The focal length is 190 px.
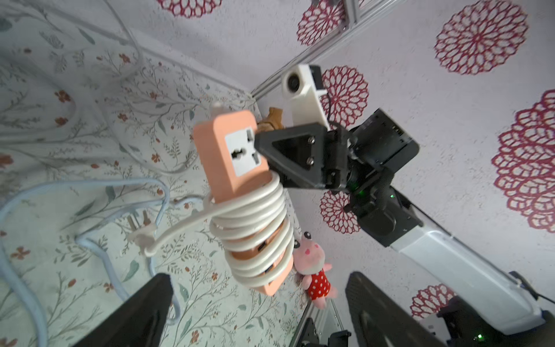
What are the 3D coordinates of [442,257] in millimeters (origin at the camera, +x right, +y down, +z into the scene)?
(229, 102, 247)

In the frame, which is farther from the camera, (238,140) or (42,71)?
(42,71)

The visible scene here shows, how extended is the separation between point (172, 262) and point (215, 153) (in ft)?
0.811

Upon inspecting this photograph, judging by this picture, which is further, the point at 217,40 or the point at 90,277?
the point at 217,40

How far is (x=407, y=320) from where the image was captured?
6.2cm

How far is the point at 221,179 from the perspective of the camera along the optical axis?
0.489ft

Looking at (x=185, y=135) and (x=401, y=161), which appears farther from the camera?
(x=185, y=135)

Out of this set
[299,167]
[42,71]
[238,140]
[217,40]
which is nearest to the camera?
[238,140]

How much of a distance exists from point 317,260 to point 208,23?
2.197 feet

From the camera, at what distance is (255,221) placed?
0.498ft

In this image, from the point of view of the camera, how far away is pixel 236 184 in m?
0.150

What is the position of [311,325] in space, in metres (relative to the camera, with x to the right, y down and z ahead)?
(0.138, 0.414, 0.559)

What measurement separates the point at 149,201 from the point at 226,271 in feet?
0.635

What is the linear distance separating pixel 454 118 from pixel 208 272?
29.31 inches

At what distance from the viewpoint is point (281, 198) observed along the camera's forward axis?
0.170 metres

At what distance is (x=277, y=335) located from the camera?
1.449ft

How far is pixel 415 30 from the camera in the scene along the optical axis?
0.577m

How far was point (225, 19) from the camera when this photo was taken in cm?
48.3

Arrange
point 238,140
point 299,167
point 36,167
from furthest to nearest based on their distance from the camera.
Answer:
1. point 36,167
2. point 299,167
3. point 238,140

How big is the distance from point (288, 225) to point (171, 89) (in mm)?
397

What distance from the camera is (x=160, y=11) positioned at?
0.404 metres

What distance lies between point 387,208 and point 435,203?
495mm

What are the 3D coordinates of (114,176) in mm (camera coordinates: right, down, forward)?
(-218, 6, 285)
